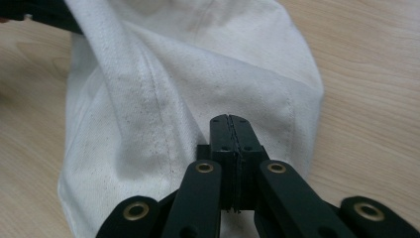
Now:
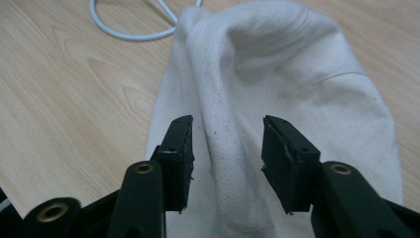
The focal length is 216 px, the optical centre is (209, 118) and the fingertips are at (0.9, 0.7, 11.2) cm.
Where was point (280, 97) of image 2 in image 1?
[188, 30]
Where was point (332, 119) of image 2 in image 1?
[238, 30]
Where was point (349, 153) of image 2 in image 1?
[260, 47]
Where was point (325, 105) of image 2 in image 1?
[228, 22]
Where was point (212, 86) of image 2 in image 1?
out of view
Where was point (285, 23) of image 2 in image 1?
out of view
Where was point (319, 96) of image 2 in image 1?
[219, 15]
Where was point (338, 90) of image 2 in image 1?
[230, 2]
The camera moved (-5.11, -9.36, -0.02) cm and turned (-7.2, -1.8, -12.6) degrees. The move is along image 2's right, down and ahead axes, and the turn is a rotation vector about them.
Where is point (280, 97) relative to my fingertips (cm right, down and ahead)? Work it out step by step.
Same point in image 1: (188, 30)
Lens distortion: small
Corrected for the turn = (188, 30) rotated by (7.2, 1.8, 12.6) degrees = (218, -5)
Shift in y = -5 - 97 = -102 px
Pixels from centre = -5 - 118 = -123 px
Depth = (focal length · move down - pixels from centre · move ahead) / shift = (216 · (-9.36) - (-123) · (-0.02)) / (-102) = (-2021.76 - 2.46) / (-102) = -2024.22 / (-102) = 19.8 cm
Right of the camera = (x - centre x) · depth / focal length = (280 - 209) · 19.8 / 216 = 6.5 cm
Down from the camera = (y - centre y) · depth / focal length = (97 - 118) · 19.8 / 216 = -1.9 cm
From the fingertips = (right, down, depth) - fingertips = (6.5, -1.9, 19.8) - (0.9, 0.7, 11.2) = (5.6, -2.6, 8.6) cm
Between the fingers? no
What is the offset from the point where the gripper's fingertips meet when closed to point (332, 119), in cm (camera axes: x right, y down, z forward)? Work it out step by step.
Same point in image 1: (238, 30)
Lens distortion: small
Corrected for the turn = (238, 30) rotated by (7.2, 1.8, 12.6) degrees = (270, 6)
Shift in y = 6 - 119 = -113 px
Pixels from centre = 6 - 118 = -112 px
Depth = (focal length · move down - pixels from centre · move ahead) / shift = (216 · (-9.36) - (-112) · (-0.02)) / (-113) = (-2021.76 - 2.24) / (-113) = -2024 / (-113) = 17.9 cm
Right of the camera = (x - centre x) · depth / focal length = (332 - 209) · 17.9 / 216 = 10.2 cm
Down from the camera = (y - centre y) · depth / focal length = (119 - 118) · 17.9 / 216 = 0.1 cm
From the fingertips = (right, down, depth) - fingertips = (10.2, 0.1, 17.9) - (0.9, 0.7, 11.2) = (9.3, -0.6, 6.7) cm
Between the fingers? no
